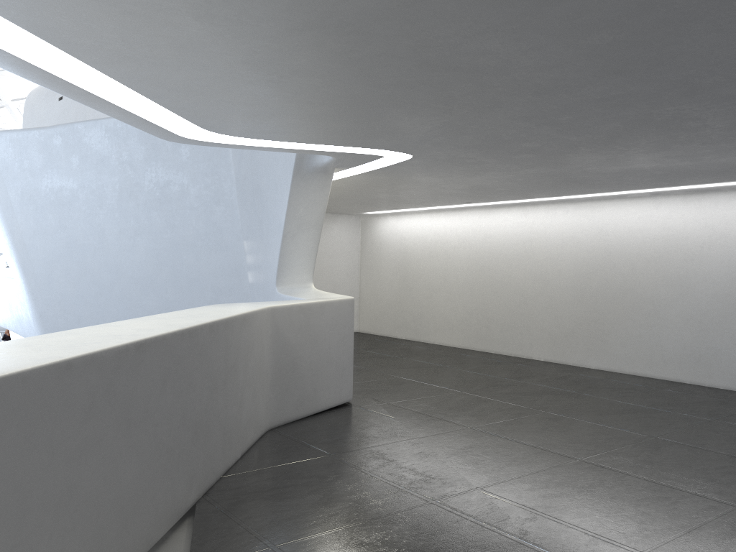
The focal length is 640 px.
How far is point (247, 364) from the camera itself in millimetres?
7566

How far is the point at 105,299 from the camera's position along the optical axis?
16055 mm

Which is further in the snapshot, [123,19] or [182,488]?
[182,488]

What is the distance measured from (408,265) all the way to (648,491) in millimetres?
13079

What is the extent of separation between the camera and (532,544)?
5.22m

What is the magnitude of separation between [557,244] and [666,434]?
7.04m

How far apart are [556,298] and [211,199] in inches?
331

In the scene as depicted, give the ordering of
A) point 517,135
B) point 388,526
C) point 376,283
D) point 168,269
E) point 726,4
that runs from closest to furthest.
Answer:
point 726,4
point 388,526
point 517,135
point 168,269
point 376,283

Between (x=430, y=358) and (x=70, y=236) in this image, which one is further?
(x=70, y=236)

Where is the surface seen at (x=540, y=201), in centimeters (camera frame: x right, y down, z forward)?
(413, -178, 1523)

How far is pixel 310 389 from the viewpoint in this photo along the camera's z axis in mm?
9391

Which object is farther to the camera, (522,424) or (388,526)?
(522,424)

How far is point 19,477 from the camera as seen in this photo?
11.1 feet

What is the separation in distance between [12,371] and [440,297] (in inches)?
605

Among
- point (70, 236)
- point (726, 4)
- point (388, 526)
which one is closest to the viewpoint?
point (726, 4)

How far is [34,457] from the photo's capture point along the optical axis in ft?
11.5

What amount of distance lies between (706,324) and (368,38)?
1081 centimetres

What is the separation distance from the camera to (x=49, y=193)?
55.5 ft

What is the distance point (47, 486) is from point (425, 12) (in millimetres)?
3602

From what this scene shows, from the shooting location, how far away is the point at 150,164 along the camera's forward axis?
15.3 meters

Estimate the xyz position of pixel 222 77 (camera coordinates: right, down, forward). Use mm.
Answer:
(-1193, -1629, 5225)

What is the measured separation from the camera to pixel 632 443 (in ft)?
27.2

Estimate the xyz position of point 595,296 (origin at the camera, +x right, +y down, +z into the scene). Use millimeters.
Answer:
(5139, 463, 14400)
